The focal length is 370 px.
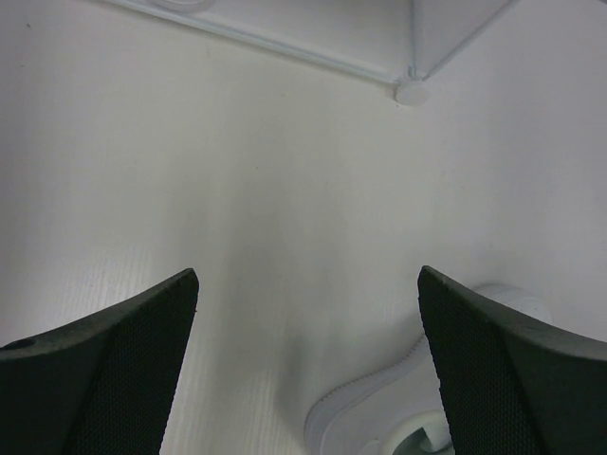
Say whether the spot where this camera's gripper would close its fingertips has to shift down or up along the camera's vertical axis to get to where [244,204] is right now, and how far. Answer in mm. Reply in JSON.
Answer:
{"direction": "up", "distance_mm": 40}

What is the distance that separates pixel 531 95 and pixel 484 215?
193 millimetres

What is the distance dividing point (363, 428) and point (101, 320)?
23.3 centimetres

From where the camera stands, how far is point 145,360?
102 millimetres

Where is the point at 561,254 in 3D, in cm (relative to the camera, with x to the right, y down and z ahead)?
(31.6, 3.2, 45.8)

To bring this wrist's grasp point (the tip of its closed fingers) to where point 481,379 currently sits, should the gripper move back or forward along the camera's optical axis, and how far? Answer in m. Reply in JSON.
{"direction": "back", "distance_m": 0.056}

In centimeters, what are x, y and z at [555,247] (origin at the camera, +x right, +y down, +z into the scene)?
(30.6, 2.4, 45.6)

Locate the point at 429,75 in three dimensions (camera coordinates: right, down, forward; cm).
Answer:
(12.2, -15.5, 37.3)

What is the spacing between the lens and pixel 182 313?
0.431 ft

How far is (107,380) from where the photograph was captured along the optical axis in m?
0.084

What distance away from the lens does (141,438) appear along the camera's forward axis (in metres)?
0.100

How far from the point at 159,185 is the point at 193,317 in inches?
7.71

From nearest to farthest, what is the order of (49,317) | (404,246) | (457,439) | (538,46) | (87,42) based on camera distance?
(457,439)
(49,317)
(87,42)
(404,246)
(538,46)

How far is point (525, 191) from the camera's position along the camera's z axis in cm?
45.2

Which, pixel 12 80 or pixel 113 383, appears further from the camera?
pixel 12 80

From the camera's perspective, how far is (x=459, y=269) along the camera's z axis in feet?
1.314

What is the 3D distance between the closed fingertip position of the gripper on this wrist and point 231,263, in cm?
18.1

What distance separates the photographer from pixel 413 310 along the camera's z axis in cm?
37.4

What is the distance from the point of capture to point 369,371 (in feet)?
1.142

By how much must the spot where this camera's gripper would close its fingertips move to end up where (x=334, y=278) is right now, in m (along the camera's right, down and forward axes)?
(0.026, 0.028, 0.200)

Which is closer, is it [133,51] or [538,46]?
[133,51]

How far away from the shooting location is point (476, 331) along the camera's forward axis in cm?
9.6

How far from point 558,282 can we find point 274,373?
0.364 meters

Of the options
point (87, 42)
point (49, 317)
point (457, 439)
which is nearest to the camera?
point (457, 439)

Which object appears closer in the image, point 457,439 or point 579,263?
point 457,439

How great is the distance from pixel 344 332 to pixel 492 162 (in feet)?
0.894

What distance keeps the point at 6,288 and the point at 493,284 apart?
0.449m
